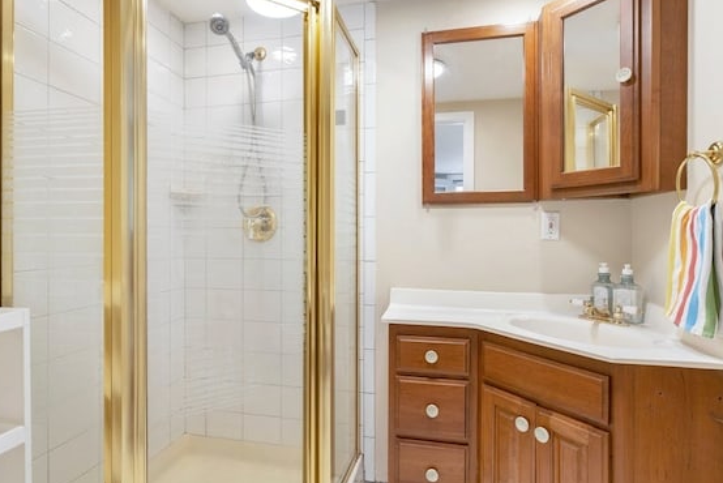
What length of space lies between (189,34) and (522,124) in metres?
1.35

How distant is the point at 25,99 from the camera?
1100 mm

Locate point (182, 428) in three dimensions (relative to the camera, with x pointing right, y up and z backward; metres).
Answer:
(-0.60, -0.62, -1.25)

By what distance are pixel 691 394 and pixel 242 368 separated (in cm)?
138

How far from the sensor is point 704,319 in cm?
102

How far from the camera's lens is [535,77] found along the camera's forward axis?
1.64 metres

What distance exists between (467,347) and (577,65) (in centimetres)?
117

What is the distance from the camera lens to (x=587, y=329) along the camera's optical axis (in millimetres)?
1470

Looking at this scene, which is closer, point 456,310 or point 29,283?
point 29,283

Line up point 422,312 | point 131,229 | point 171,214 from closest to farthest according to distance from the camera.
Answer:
point 131,229 < point 171,214 < point 422,312

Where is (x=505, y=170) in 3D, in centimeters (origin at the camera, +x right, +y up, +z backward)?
(64, 31, -170)

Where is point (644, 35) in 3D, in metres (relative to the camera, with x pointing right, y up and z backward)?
(0.92, 0.67, -1.26)

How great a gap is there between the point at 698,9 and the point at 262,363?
6.03ft

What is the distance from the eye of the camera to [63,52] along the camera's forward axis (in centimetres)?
114

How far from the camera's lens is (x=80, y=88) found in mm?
1102

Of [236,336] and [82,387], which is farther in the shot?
[236,336]

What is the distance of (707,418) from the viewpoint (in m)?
1.00

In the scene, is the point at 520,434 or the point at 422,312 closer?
the point at 520,434

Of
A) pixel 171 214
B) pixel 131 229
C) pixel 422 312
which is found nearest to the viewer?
pixel 131 229

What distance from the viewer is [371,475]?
1830mm

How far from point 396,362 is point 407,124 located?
3.55 feet

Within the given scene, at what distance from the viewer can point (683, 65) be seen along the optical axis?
122cm

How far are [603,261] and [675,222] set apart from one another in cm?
53
